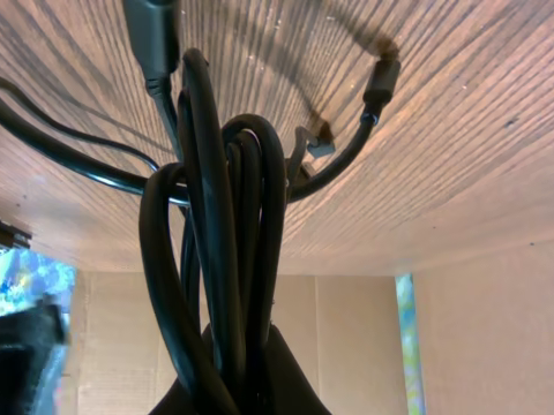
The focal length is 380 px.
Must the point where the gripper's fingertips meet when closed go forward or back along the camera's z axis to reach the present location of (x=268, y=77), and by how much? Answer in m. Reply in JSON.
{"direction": "forward", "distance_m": 0.087}

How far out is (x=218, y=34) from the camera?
0.15 metres

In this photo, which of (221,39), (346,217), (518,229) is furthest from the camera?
(518,229)

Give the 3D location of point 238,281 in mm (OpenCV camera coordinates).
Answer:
(-8, 16, 79)

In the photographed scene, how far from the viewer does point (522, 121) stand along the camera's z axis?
0.752 ft

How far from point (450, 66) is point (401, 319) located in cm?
90.2

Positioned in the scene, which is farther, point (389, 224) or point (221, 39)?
point (389, 224)

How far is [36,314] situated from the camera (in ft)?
0.42

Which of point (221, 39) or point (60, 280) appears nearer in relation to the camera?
point (221, 39)

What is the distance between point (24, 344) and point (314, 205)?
11.46 inches

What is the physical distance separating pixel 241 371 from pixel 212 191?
37 millimetres

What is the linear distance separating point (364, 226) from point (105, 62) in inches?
14.42

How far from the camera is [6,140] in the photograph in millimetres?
233

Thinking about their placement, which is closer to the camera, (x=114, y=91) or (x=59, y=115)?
(x=114, y=91)

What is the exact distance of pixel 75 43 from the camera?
0.15 meters

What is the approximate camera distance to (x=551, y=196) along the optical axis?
369 millimetres

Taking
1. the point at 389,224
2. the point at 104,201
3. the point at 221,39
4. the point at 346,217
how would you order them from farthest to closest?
the point at 389,224, the point at 346,217, the point at 104,201, the point at 221,39

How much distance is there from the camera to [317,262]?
0.75 metres

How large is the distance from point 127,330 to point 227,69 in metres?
0.83

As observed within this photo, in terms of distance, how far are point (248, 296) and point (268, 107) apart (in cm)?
14.6

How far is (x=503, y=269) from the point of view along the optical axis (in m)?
0.65

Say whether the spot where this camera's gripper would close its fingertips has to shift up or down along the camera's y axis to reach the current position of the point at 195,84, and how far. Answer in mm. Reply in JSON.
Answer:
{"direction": "up", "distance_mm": 63}

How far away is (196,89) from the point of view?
87 mm

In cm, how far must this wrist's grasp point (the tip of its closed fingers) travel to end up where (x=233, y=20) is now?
11.9

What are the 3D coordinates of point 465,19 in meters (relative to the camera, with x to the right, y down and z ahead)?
(0.073, -0.073, 0.151)

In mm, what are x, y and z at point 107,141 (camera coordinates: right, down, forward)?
(-111, -44, 238)

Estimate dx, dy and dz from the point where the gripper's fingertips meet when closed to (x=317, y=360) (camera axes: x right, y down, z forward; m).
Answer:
(0.105, 0.335, 0.817)
